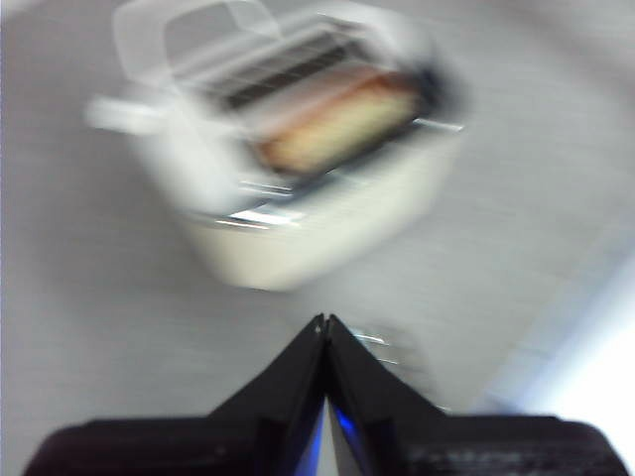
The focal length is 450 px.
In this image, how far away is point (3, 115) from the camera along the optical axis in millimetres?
563

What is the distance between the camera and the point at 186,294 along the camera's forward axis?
1.586 feet

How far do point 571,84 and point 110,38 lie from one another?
62.9 cm

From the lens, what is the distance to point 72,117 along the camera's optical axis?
1.859 feet

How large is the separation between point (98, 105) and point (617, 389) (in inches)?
26.84

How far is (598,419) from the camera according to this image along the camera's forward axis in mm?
454

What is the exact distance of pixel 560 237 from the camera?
0.528 metres

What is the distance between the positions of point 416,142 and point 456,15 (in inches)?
15.91

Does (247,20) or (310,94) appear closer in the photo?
(310,94)

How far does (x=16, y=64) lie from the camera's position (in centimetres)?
59.3

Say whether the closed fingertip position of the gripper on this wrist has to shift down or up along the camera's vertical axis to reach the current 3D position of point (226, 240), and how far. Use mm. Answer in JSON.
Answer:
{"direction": "up", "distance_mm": 28}

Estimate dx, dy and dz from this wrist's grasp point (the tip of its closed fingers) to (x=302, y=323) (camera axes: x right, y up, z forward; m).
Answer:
(-0.025, -0.061, 0.354)

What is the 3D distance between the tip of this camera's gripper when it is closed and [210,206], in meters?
0.227

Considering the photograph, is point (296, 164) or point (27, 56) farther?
point (27, 56)

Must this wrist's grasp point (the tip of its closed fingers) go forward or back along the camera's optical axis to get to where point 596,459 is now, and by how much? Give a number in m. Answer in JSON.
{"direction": "back", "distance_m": 0.072}

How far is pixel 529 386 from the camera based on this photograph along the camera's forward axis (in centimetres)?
46.3

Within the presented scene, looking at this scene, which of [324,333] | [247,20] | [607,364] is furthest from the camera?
[247,20]

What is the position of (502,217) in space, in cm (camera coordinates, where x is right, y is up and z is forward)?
(21.0, 2.5, 53.4)

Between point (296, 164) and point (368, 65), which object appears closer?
point (296, 164)

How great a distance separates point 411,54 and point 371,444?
0.379m

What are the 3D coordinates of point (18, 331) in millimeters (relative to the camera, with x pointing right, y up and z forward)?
(-313, -95, 461)

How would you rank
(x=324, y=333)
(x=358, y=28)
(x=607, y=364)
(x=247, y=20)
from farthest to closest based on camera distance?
(x=247, y=20), (x=607, y=364), (x=358, y=28), (x=324, y=333)

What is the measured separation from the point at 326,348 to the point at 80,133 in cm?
56.3

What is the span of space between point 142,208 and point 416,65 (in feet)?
1.109

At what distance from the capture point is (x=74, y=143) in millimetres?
552

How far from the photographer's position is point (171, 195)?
529mm

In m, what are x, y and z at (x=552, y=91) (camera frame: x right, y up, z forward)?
(0.305, 0.198, 0.609)
